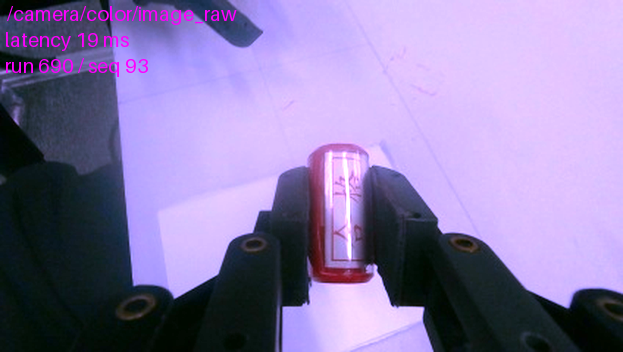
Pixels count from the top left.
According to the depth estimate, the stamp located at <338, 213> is 3.8 inches from the camera.
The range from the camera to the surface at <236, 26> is 7.7 inches.
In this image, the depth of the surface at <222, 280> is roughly 2.4 inches.
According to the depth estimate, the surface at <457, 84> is 9.5 inches from the camera.
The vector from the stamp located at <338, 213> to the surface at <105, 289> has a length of 10.3 inches.
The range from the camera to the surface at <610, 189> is 8.0 inches.
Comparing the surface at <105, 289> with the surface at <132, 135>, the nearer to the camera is the surface at <132, 135>.
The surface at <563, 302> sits 6.8 inches from the camera.
